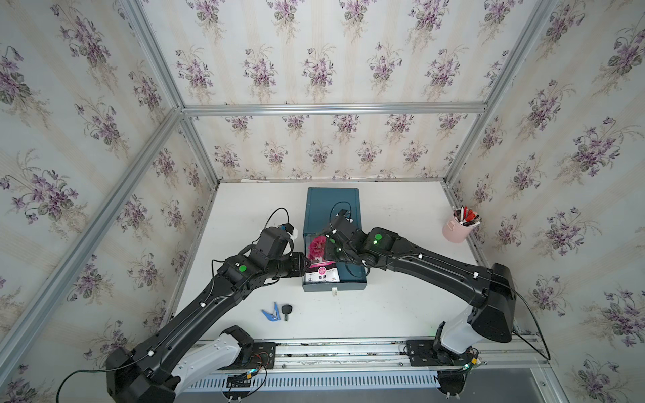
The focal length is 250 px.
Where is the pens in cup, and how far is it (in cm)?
(466, 217), 96.9 cm
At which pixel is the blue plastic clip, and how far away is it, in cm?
(275, 316), 80.1 cm
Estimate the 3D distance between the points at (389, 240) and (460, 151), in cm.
84.5
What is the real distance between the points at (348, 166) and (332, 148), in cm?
12.8
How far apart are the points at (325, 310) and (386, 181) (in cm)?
70.6
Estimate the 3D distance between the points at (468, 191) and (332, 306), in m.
0.815
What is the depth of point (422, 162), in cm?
119.5
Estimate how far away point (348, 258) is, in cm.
58.6
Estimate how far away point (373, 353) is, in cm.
76.0
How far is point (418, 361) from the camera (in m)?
0.734
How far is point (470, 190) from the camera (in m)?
1.119
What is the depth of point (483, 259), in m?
1.013
